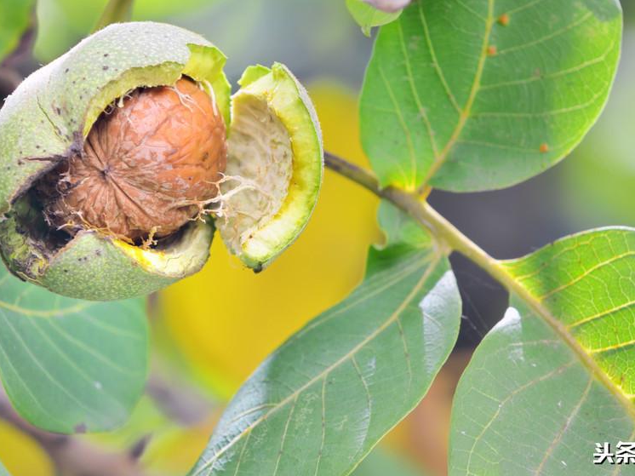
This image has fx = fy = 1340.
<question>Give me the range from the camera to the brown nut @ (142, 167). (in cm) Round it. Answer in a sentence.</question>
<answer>The camera is separated from the brown nut @ (142, 167) by 24 centimetres.</answer>
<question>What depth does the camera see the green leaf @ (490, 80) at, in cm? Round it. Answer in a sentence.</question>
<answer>In this image, the depth of the green leaf @ (490, 80) is roughly 27 centimetres.</answer>
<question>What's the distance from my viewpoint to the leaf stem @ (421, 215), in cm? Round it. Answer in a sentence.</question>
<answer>The camera sees the leaf stem @ (421, 215) at a depth of 27 centimetres.</answer>
